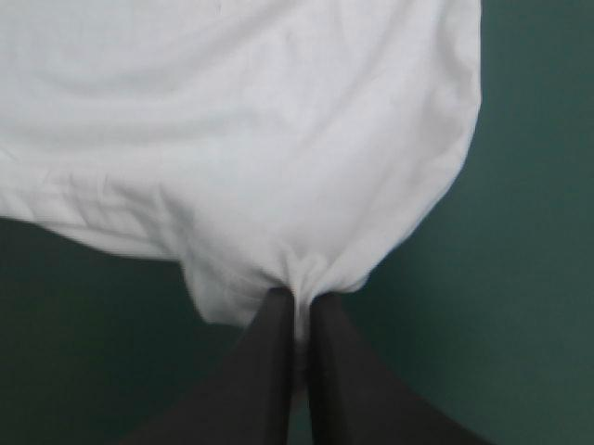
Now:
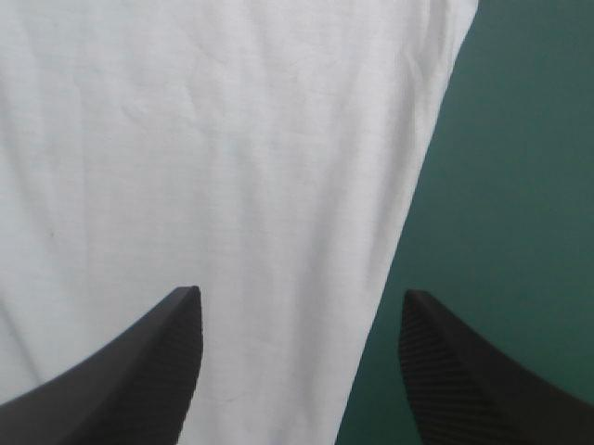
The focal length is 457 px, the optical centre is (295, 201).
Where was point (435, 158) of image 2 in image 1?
out of view
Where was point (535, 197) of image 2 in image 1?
out of view
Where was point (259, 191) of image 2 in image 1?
out of view
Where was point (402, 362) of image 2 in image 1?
on the gripper
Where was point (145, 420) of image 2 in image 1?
on the gripper
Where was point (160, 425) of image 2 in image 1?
on the gripper
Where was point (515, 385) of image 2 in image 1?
on the gripper
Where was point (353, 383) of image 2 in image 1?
out of view
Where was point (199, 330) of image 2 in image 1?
on the gripper
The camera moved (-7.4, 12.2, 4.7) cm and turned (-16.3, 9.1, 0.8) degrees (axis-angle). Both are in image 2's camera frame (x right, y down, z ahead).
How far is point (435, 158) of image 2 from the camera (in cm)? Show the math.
In image 1: out of view, so can't triangulate
Estimated depth ≈ 20.2 cm
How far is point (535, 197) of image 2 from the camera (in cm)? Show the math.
In image 1: out of view, so can't triangulate
Estimated depth ≈ 20.4 cm
